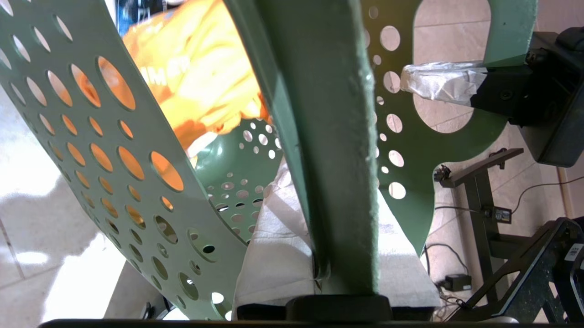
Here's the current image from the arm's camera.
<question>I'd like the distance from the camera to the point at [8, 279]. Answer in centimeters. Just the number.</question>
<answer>46.6</answer>
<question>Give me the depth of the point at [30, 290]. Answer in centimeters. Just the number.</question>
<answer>47.7</answer>
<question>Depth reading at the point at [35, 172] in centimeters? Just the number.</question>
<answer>49.9</answer>
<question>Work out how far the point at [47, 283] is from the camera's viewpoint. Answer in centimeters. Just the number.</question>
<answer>49.0</answer>
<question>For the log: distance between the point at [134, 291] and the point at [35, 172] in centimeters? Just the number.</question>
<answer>26.7</answer>
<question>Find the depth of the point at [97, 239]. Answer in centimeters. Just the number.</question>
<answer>53.6</answer>
